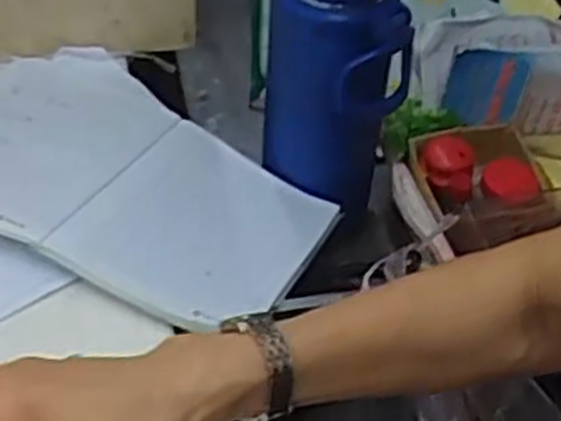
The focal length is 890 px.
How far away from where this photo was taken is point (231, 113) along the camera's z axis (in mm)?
929

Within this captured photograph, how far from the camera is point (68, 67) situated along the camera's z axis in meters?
0.783

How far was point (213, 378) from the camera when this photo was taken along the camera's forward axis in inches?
15.17

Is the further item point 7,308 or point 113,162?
point 113,162

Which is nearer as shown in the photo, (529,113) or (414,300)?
(414,300)

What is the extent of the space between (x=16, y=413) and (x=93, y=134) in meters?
0.395

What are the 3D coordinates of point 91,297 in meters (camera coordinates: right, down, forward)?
(-0.125, 0.058, 0.595)

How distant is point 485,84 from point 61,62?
0.370 metres

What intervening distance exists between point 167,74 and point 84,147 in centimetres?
15.5

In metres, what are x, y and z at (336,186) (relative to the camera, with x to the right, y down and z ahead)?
(0.047, -0.021, 0.755)

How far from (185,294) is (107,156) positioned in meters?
0.153

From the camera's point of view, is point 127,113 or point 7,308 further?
point 127,113

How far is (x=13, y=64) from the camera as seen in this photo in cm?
76.9

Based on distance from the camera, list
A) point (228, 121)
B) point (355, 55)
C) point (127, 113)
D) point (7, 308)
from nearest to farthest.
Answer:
1. point (7, 308)
2. point (355, 55)
3. point (127, 113)
4. point (228, 121)

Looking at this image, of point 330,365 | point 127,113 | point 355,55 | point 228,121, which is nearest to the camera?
point 330,365

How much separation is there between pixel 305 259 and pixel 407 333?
0.236m

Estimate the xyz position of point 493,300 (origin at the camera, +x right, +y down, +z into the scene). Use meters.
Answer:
(0.108, 0.045, 0.451)

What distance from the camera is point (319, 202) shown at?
73.7 cm

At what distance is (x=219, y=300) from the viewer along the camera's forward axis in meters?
0.606

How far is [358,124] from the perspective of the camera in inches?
28.39

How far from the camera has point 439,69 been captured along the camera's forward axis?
829mm

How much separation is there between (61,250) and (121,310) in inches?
2.37

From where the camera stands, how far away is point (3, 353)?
562 mm
